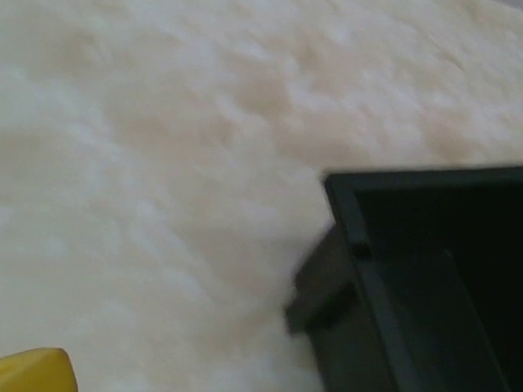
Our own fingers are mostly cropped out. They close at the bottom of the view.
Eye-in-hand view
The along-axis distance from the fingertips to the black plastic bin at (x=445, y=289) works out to 14.9cm.
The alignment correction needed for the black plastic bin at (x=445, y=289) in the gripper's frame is 7.5cm to the right and 8.9cm down.
